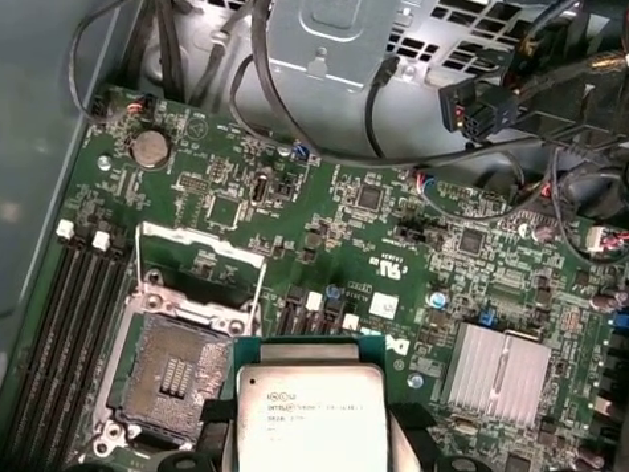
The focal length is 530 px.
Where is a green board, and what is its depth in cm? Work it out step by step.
Pixel: (491, 271)
Edges: (117, 122), (594, 389)
Span in the image = √((594 − 117)² + (389 − 122)²) = 547 px
Real span ≈ 29.3 cm
Depth = focal length × real span ÷ span in the image = 530 × 29.3 ÷ 547 = 28.4 cm
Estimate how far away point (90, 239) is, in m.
0.28
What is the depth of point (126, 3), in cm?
28.3
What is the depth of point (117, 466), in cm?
27.7
